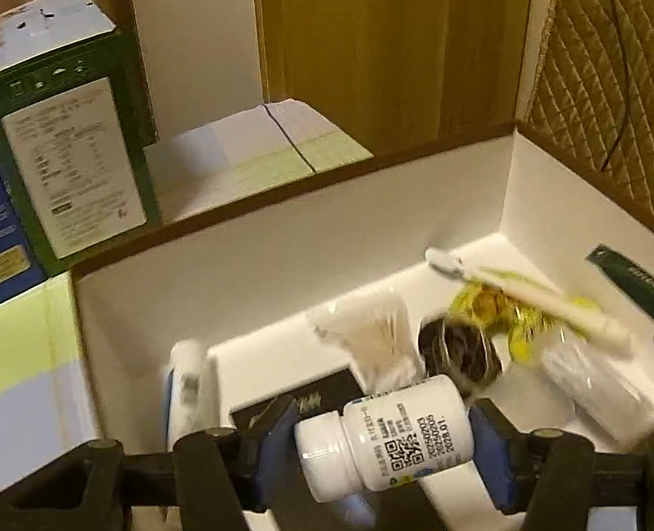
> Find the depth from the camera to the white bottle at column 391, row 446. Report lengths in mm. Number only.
134
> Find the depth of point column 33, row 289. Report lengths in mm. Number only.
452
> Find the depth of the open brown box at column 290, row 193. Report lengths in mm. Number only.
342
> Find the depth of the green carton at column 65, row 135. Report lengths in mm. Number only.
393
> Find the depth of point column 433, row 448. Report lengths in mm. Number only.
133
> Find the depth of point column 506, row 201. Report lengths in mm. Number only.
439
